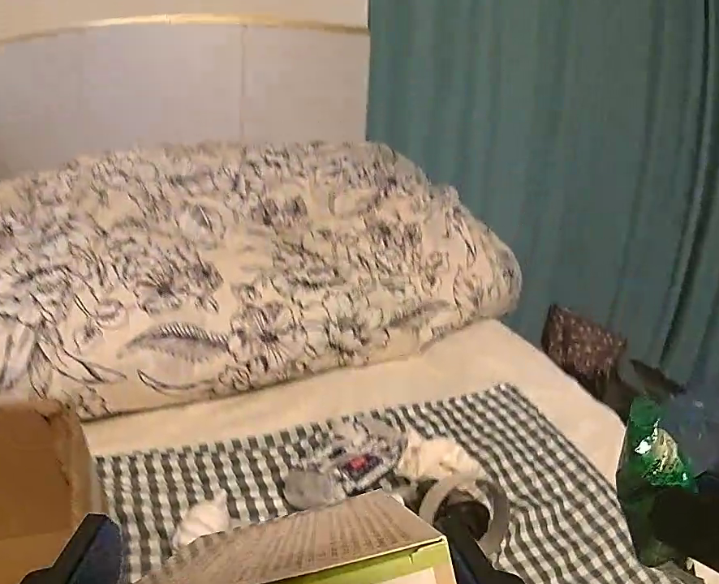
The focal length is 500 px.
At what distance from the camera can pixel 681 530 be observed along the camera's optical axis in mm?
123

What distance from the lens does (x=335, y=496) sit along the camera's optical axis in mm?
413

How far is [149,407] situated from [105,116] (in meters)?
0.876

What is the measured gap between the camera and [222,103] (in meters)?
1.193

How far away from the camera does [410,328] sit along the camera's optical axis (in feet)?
2.438

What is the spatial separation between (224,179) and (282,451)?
48.8cm

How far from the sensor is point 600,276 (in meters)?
2.002

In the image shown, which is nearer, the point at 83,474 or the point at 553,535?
the point at 83,474

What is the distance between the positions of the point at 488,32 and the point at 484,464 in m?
1.379

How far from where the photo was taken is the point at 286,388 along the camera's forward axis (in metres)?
0.651

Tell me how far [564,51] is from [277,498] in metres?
1.722

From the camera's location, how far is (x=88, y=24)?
98.7 cm

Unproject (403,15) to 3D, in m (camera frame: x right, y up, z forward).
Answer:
(0.159, 0.812, 1.298)

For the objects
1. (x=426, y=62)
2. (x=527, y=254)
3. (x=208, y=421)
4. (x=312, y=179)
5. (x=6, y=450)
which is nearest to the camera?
(x=6, y=450)

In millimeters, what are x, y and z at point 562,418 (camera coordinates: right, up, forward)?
(282, -158, 629)

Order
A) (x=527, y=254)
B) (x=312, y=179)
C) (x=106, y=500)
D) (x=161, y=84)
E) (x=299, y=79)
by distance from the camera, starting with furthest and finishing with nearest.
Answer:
(x=527, y=254), (x=299, y=79), (x=161, y=84), (x=312, y=179), (x=106, y=500)

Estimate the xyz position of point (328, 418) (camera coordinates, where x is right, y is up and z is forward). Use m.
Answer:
(-0.037, -0.155, 0.599)

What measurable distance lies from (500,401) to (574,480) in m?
0.156

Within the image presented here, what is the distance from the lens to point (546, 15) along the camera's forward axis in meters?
1.446

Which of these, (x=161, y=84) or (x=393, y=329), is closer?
(x=393, y=329)

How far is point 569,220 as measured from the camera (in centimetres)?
182.1

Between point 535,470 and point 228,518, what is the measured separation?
34.4 centimetres

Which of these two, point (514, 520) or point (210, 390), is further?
point (210, 390)
